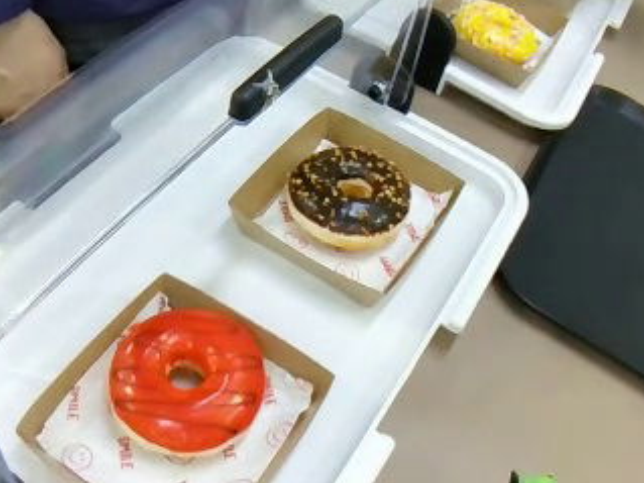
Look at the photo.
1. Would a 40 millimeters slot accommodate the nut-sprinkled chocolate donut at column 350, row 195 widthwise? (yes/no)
no
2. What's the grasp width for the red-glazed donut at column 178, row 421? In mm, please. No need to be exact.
around 92 millimeters
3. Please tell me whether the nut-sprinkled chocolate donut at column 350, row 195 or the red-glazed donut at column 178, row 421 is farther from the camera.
the nut-sprinkled chocolate donut
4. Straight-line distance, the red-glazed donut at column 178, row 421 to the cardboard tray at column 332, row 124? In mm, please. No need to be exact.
around 298 millimeters
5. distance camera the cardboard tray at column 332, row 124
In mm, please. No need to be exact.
around 587 millimeters
